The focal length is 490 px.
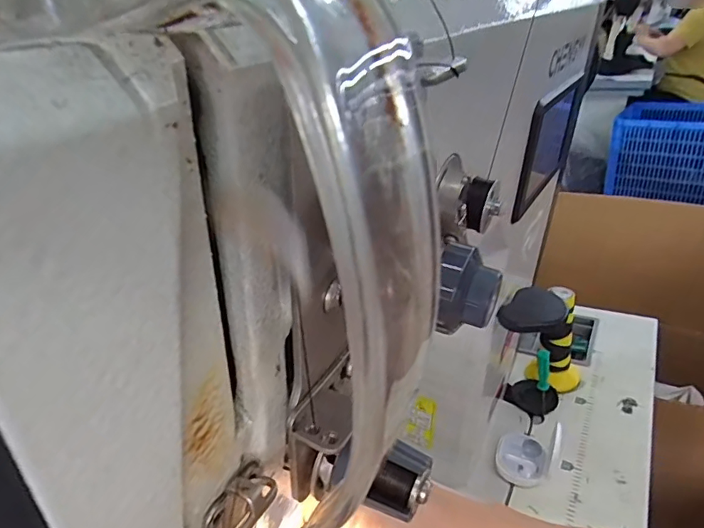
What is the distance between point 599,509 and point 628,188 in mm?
2360

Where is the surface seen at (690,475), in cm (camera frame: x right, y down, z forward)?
(45.3, 28.3, 65.0)

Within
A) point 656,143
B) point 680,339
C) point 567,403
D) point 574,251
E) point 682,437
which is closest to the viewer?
point 567,403

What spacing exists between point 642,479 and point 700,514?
31.6 cm

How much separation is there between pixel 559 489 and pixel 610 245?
1.006 m

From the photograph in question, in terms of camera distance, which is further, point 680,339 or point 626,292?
point 626,292

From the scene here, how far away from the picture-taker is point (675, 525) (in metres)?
0.678

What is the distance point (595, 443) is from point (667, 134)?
223.9cm

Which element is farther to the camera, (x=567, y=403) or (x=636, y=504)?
(x=567, y=403)

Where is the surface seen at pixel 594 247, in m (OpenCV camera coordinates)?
(0.659, -0.045, 1.320)

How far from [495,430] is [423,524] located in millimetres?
367

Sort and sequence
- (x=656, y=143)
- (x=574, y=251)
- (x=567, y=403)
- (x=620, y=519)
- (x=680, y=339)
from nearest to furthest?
1. (x=620, y=519)
2. (x=567, y=403)
3. (x=680, y=339)
4. (x=574, y=251)
5. (x=656, y=143)

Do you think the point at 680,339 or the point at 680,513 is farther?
the point at 680,339

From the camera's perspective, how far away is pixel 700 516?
0.671 m

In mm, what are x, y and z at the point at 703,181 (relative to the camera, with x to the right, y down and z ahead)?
(1624, -379, 2242)

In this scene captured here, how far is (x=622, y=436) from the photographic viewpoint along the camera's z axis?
0.514m

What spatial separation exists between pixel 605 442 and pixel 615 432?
0.074 ft

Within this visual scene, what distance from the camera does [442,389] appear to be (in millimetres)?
419

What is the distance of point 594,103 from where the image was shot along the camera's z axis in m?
2.538

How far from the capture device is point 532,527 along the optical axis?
23.9cm

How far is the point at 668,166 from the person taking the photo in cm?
229.2

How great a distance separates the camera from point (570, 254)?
1357mm

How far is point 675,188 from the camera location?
2.332 m
